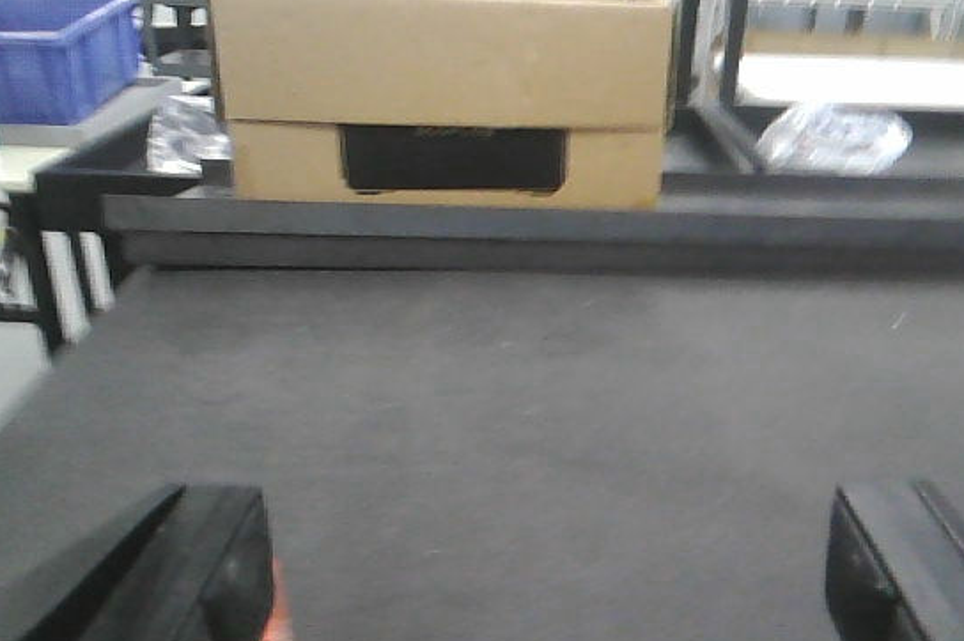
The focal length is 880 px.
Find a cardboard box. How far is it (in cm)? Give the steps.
Pixel: (442, 84)
Endpoints: (216, 81), (669, 94)
Apparent size = √((669 − 216)² + (94 − 81)²) = 453 px
Physical size ≈ 45.7 cm
Distance = focal length × physical size / apparent size = 880 × 45.7 / 453 = 88.8 cm
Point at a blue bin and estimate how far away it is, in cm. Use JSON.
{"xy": [64, 50], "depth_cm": 141.1}
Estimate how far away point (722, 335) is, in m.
0.844
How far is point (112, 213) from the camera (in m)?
0.905
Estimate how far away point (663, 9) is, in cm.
87.9
